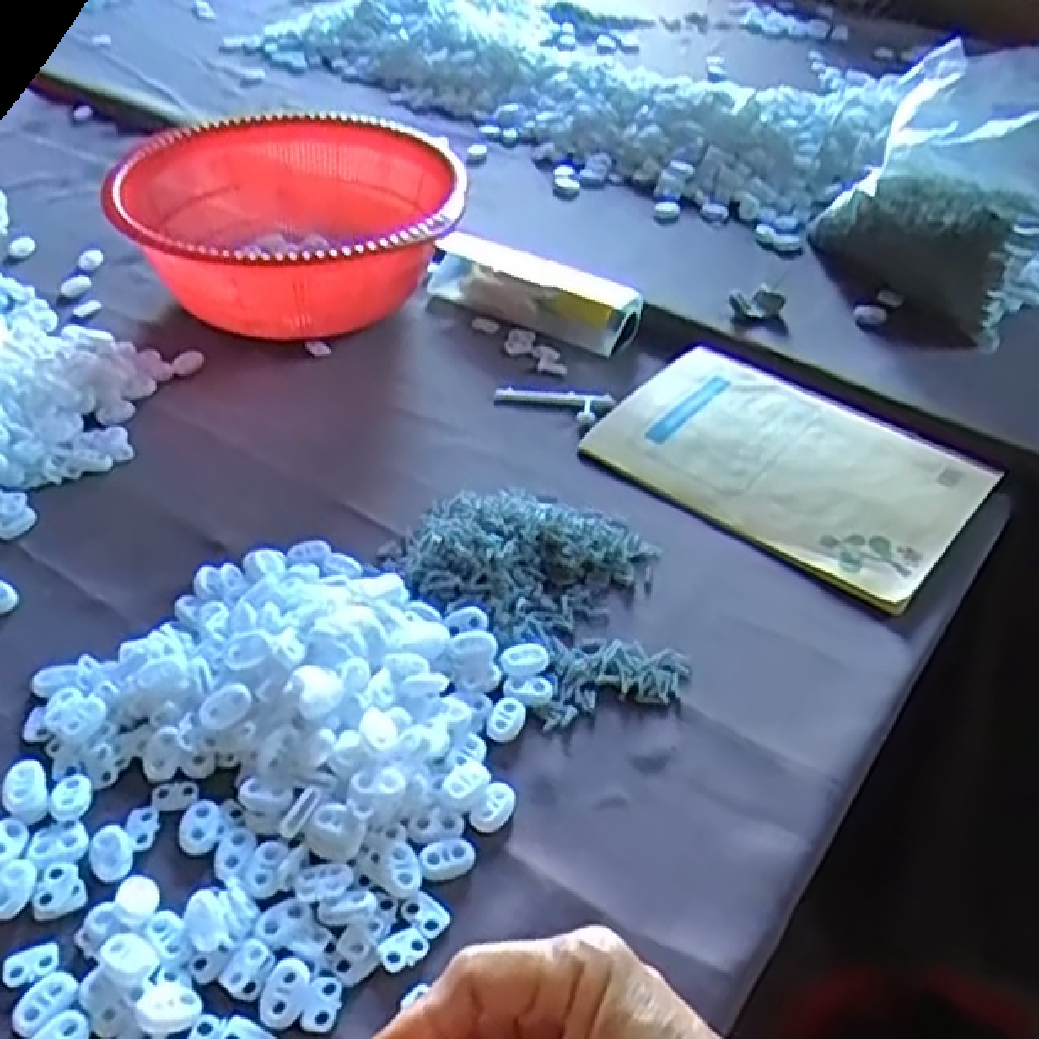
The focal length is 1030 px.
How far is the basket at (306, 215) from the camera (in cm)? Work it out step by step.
Opposite edges: (100, 199), (466, 199)
Real size ≈ 25.8 cm
Apparent size = 466 − 100 = 366 px
Depth = focal length × real size / apparent size = 1030 × 25.8 / 366 = 72.6 cm
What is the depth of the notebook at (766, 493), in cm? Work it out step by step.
Opposite edges: (633, 391), (949, 549)
Real size ≈ 20.8 cm
Apparent size = √((949 − 633)² + (549 − 391)²) = 353 px
Depth = focal length × real size / apparent size = 1030 × 20.8 / 353 = 60.7 cm
